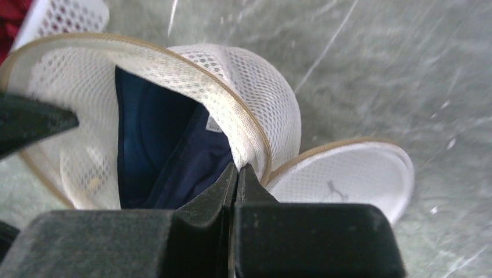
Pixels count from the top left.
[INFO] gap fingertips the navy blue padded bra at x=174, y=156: 0.13 m
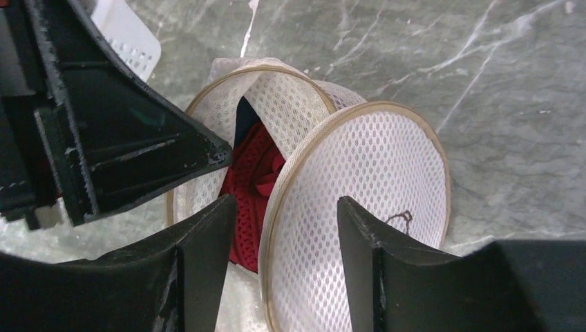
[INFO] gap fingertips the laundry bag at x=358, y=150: 0.05 m
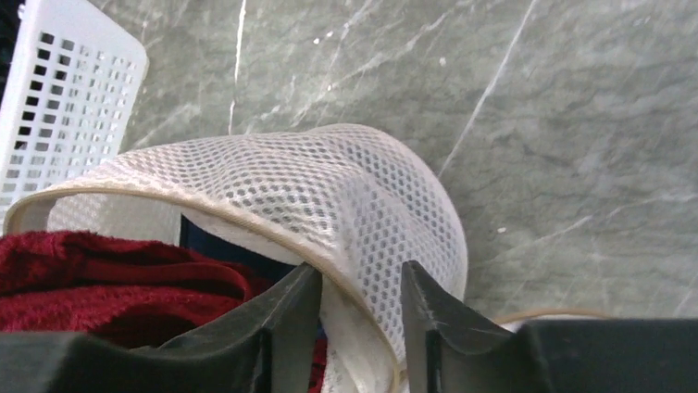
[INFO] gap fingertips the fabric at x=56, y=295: 0.09 m
